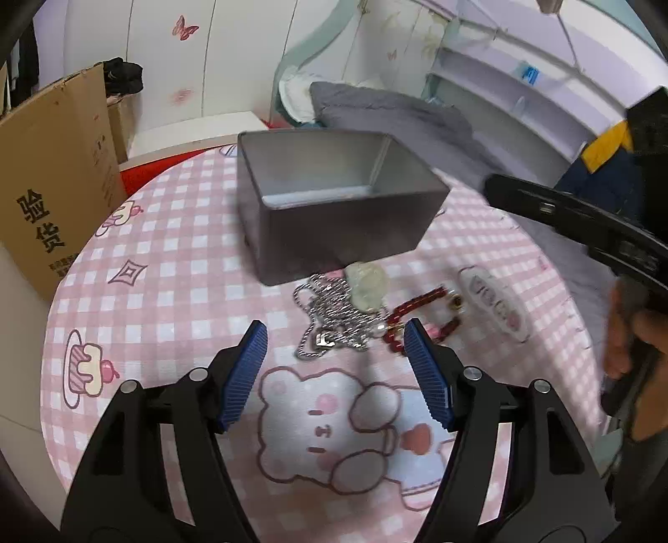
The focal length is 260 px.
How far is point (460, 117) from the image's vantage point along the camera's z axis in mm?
1393

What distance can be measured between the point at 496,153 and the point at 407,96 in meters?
0.69

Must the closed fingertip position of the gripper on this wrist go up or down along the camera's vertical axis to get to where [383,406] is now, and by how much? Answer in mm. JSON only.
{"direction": "down", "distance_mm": 52}

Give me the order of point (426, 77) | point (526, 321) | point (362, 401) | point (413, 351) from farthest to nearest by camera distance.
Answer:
point (426, 77)
point (526, 321)
point (362, 401)
point (413, 351)

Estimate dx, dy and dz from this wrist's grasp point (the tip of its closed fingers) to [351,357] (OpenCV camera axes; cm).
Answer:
(1.0, 2.6, 1.8)

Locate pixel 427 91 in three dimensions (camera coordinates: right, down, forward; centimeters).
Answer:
(69.0, -124.8, 156.7)

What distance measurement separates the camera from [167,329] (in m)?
0.13

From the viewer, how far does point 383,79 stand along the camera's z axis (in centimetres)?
137.1

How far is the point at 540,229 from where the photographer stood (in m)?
0.77

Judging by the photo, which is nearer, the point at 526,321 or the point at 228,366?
the point at 228,366

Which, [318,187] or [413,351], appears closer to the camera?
[413,351]

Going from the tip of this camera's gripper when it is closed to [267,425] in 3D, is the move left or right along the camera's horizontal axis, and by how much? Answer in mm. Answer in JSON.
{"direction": "left", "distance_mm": 35}

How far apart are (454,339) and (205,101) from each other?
54.15 inches

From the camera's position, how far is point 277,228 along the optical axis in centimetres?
13.1

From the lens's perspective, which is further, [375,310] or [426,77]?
[426,77]

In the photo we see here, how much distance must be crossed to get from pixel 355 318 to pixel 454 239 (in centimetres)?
15.3

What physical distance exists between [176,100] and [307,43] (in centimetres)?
70.9

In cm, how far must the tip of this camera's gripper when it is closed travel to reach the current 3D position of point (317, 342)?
2.8

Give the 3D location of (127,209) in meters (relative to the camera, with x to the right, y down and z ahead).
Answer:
(-0.191, -0.044, 0.178)

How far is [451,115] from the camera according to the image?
4.424ft

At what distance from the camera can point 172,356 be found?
120mm

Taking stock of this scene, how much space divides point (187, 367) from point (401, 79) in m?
1.89

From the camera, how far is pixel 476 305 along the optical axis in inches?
7.80

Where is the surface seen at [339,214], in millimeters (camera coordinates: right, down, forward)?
(2, -24, 144)

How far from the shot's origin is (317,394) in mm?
129

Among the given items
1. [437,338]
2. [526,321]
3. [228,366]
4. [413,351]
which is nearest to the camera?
[228,366]

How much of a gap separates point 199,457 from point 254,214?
125 millimetres
